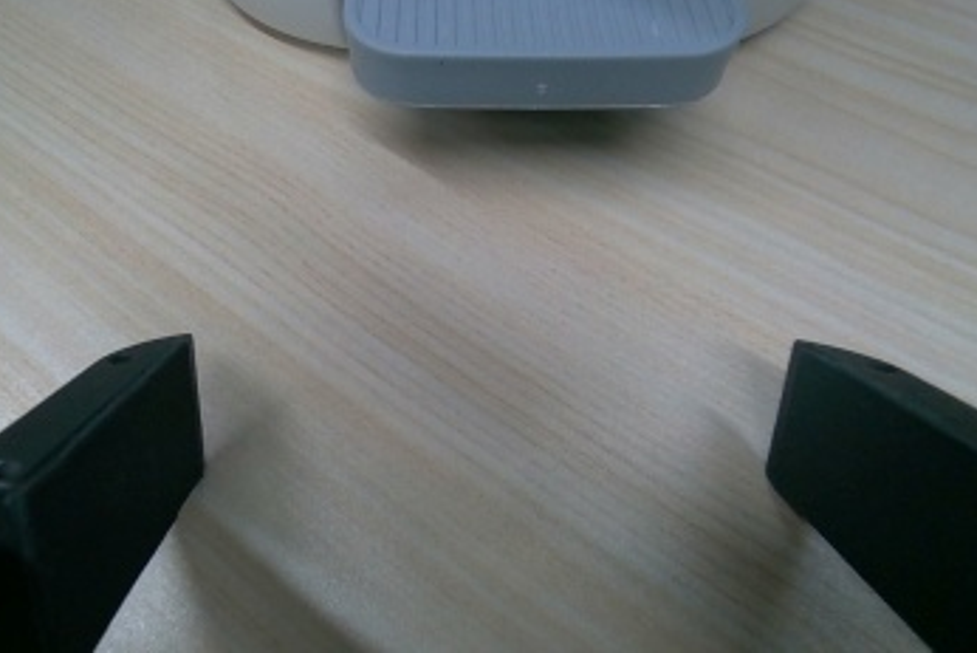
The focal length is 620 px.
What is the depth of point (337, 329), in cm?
11.0
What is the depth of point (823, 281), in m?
0.114
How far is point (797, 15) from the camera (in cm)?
14.8
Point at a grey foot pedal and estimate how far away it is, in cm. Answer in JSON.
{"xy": [467, 40], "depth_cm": 9.8}
